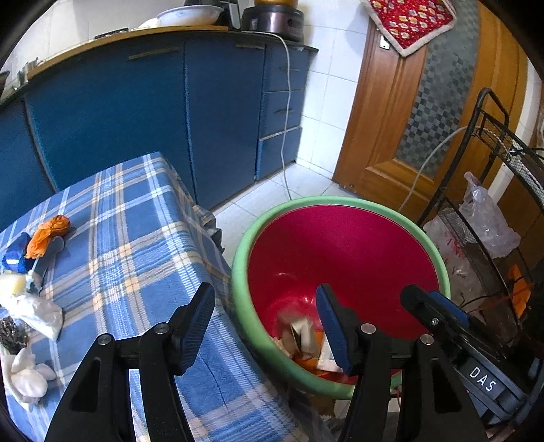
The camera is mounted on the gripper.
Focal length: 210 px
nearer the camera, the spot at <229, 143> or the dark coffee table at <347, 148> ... Not in this picture.
